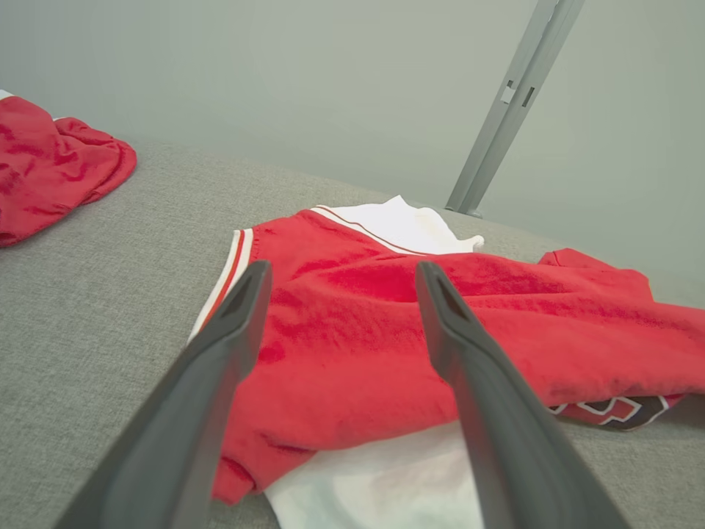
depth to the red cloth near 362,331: 18.9cm
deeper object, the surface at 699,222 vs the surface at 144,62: the surface at 699,222
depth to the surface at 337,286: 21.8cm
